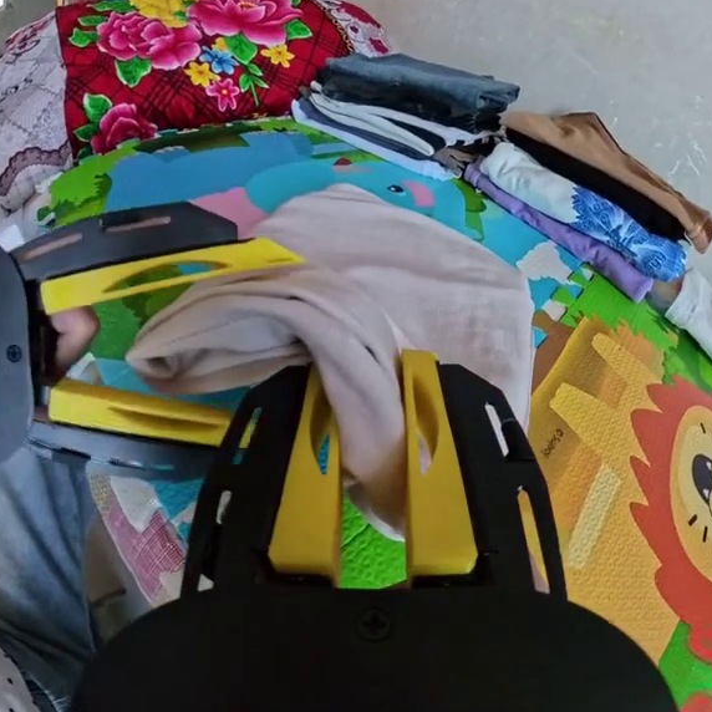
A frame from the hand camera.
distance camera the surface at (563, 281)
around 0.447 m

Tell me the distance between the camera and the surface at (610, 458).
around 0.264 m

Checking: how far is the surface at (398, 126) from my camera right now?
around 0.555 m

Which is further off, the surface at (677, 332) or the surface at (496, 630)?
the surface at (677, 332)

